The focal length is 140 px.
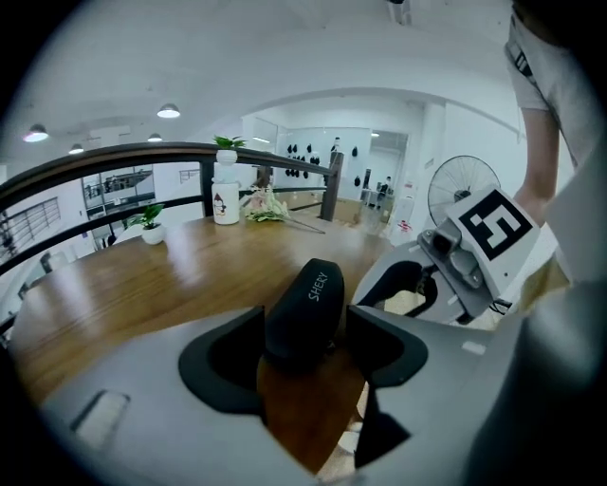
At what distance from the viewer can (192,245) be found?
0.937ft

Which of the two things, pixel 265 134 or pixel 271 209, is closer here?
pixel 271 209

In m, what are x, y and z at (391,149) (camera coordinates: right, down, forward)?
(2.552, -2.674, 3.470)

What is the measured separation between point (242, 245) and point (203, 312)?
190 mm

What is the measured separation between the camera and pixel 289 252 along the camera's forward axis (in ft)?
1.061

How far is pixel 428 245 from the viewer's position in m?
0.117

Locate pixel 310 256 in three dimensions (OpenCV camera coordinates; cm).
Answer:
(1.2, 3.9, 31.5)

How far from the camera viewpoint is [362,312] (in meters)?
0.079

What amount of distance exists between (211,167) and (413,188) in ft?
9.424

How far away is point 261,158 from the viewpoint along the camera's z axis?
69.6 centimetres

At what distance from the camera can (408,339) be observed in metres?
0.048

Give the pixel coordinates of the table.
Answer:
[142,284]

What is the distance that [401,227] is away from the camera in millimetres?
1778

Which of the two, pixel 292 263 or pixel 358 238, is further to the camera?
pixel 358 238

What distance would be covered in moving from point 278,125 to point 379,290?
449.8 centimetres

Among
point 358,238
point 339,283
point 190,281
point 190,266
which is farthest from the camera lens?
point 358,238

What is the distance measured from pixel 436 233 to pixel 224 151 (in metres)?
0.476

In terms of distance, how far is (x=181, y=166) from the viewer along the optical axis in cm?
335.3
